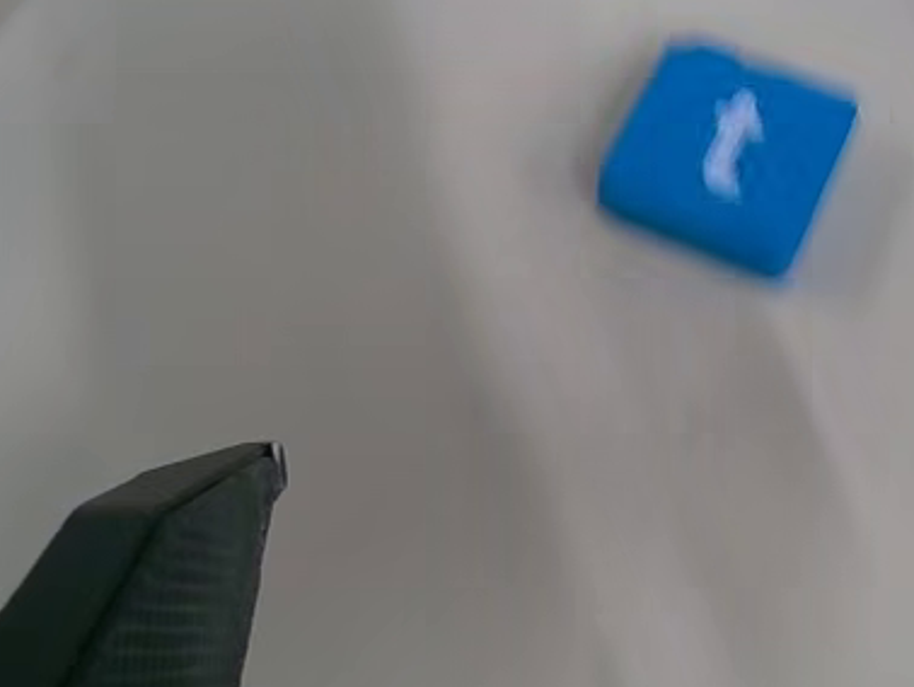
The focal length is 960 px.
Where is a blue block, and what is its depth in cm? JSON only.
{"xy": [729, 151], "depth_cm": 16.1}
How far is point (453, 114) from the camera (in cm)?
18.0
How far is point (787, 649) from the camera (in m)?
0.145
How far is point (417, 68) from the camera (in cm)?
18.5
